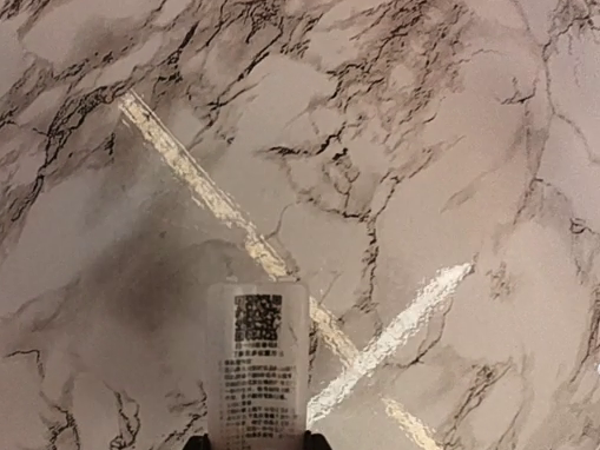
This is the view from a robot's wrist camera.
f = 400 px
Query: I want to know how far the QR code is from the camera. Use cm. Answer in JSON.
Result: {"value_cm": 8.6}
Query: how wide would u say the QR code is
Use cm. Answer in JSON.
Result: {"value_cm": 1.0}
